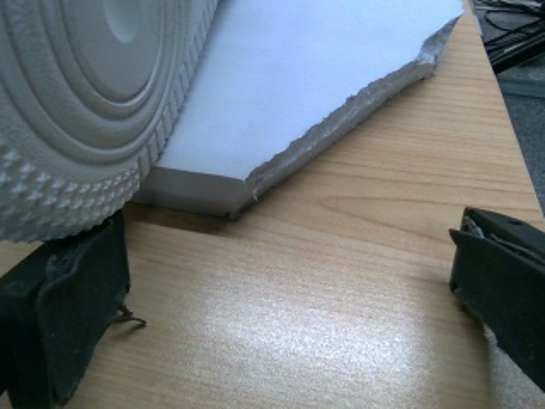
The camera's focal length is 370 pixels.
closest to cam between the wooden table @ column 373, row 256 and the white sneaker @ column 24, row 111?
The white sneaker is nearer the lens.
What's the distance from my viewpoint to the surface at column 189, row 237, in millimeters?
Somewhere near 115 millimeters.
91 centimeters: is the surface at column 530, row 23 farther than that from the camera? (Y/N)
Y.
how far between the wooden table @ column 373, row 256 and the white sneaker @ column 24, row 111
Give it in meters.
They're about 0.095 meters apart.
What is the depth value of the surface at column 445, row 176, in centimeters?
The depth is 13.3 centimeters.
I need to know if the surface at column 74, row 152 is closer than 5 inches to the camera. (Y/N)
Y.
